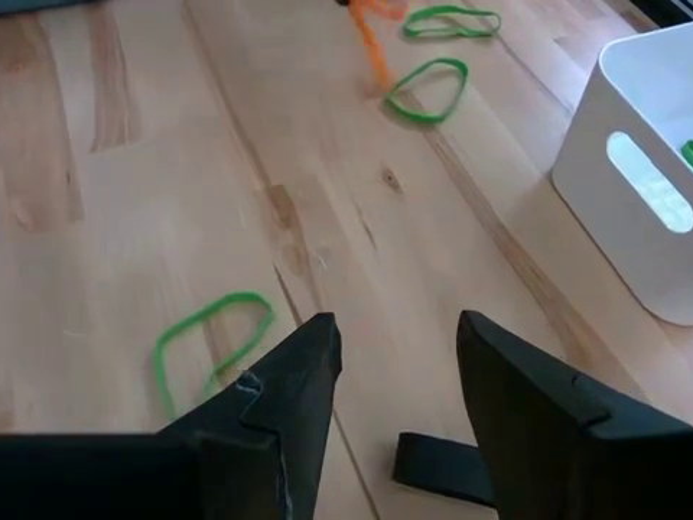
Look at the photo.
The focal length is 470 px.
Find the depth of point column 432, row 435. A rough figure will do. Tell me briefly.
Point column 432, row 435 lies at roughly 21 cm from the camera.

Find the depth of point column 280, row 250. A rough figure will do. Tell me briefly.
Point column 280, row 250 lies at roughly 26 cm from the camera.

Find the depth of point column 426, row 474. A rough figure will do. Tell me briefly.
Point column 426, row 474 lies at roughly 19 cm from the camera.

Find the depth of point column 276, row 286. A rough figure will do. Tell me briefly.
Point column 276, row 286 lies at roughly 25 cm from the camera.

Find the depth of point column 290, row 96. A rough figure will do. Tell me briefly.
Point column 290, row 96 lies at roughly 32 cm from the camera.

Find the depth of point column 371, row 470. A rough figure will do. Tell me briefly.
Point column 371, row 470 lies at roughly 20 cm from the camera.

